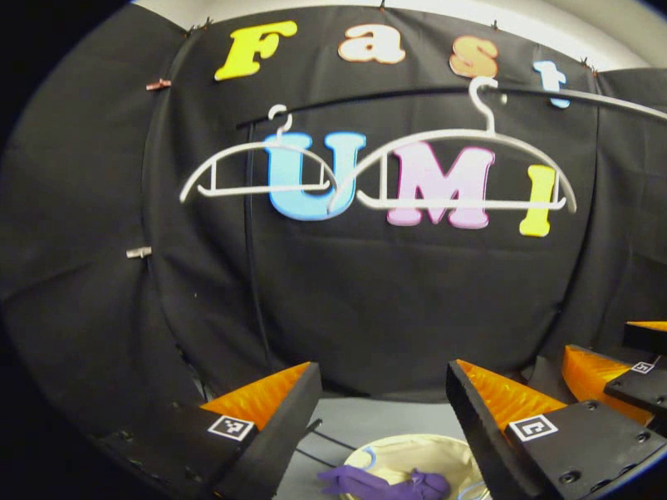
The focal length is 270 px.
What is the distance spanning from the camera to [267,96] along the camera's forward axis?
72.3 centimetres

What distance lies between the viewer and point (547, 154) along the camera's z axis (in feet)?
2.262

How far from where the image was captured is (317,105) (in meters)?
0.323

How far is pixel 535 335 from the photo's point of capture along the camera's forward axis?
2.873ft

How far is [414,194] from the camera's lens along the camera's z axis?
0.766 m

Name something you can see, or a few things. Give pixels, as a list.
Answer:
- cream laundry hamper (434,449)

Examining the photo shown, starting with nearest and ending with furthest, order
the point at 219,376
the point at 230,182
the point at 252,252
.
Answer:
the point at 252,252 → the point at 230,182 → the point at 219,376

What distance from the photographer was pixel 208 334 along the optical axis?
1014mm

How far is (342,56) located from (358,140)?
36.0 cm

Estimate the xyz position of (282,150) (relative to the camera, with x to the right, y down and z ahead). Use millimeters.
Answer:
(-173, -347, 773)

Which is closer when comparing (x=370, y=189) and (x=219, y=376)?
(x=370, y=189)

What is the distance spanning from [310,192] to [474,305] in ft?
2.348

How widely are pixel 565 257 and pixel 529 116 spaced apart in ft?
2.195

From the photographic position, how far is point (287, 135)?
76.3cm

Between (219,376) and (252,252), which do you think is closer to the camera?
(252,252)

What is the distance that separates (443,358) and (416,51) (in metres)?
1.297

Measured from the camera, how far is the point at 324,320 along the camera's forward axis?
0.918 m

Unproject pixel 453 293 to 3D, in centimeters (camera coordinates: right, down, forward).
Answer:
(39.7, 17.1, 81.6)
